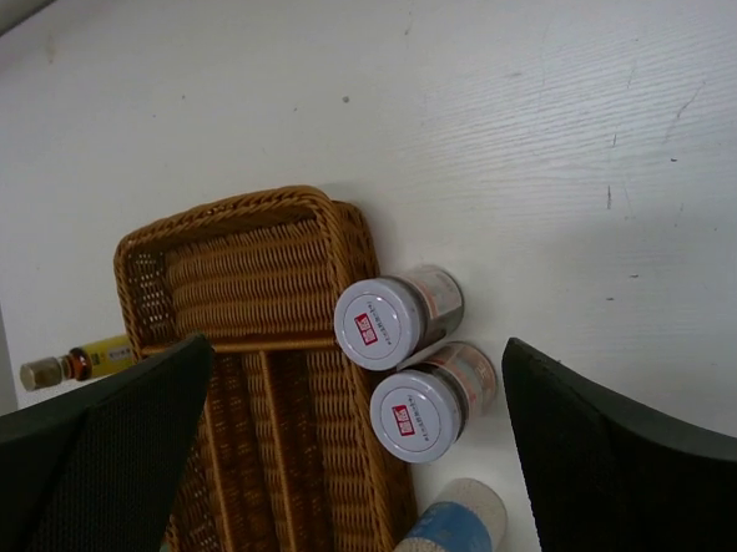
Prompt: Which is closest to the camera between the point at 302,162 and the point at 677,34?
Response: The point at 677,34

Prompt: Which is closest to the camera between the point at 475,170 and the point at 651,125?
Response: The point at 651,125

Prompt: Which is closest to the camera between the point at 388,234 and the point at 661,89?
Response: The point at 661,89

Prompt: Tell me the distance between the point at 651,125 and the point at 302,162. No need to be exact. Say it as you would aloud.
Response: Twenty-eight centimetres

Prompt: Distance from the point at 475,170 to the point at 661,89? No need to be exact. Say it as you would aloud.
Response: Thirteen centimetres

